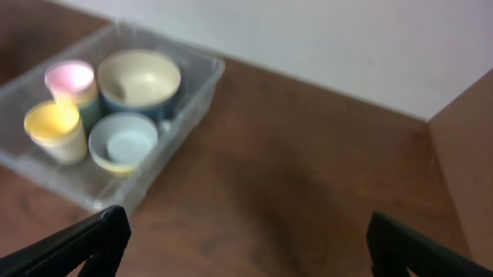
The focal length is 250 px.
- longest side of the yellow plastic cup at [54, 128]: 11.5 cm
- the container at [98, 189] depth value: 47.2 cm
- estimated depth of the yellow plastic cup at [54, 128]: 43.0 cm
